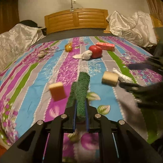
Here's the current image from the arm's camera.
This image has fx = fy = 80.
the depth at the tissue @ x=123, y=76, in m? Approximately 0.236 metres.
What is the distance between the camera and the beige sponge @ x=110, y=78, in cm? The beige sponge @ x=110, y=78 sits about 23.2 centimetres away.
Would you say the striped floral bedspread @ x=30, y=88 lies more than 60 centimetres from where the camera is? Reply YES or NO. NO.
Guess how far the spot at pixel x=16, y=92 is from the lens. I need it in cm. I'd say 24.0 centimetres.
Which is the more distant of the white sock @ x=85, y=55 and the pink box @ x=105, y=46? Looks like the pink box.
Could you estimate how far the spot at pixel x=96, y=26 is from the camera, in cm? About 141.6 centimetres from the camera.
